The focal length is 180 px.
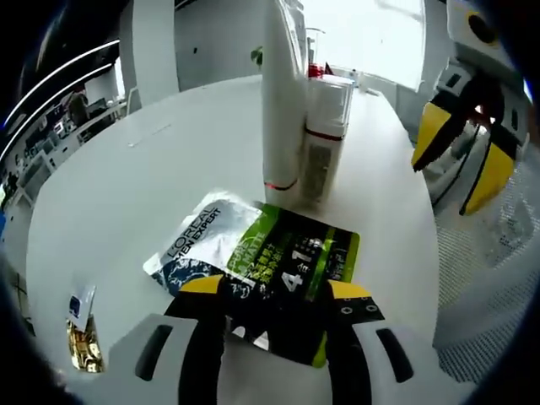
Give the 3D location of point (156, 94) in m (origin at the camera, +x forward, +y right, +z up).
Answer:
(1.840, -1.723, 1.587)

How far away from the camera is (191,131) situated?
1.074ft

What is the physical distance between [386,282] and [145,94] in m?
2.934

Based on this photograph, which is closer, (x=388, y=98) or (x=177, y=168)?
(x=177, y=168)

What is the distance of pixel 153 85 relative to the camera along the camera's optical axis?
67.43 inches

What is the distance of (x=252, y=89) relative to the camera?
26.07 inches

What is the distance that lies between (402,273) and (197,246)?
185mm

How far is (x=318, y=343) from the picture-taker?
85mm

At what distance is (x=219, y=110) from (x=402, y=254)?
506 millimetres

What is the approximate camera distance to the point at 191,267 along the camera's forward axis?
12.7cm

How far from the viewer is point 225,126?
1.092 ft

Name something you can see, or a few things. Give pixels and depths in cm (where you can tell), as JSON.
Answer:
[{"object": "small gold foil packet", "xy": [82, 342]}, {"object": "round white table", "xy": [153, 194], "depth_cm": 19.0}, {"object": "tall white tube", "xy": [281, 101], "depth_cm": 9.9}, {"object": "red band", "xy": [325, 136]}]

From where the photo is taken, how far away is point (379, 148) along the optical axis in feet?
0.942

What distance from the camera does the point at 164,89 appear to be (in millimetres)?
1922

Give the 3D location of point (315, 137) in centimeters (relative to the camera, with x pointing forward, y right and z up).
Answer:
(12.1, 3.0, 4.6)

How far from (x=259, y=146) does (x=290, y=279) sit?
0.207 metres

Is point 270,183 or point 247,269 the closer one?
point 247,269
